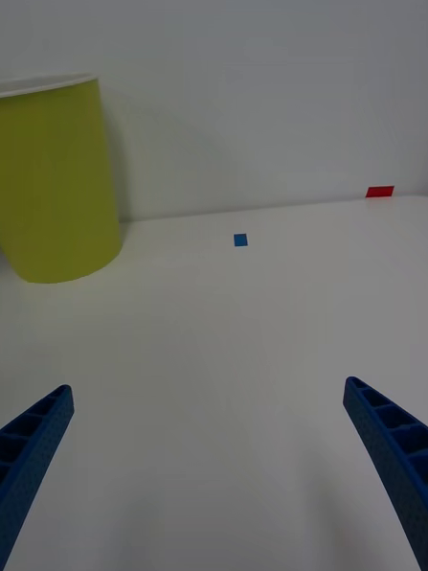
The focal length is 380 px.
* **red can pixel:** Not in frame.
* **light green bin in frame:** Yes.
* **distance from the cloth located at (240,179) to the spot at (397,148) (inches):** No cloth in this image.
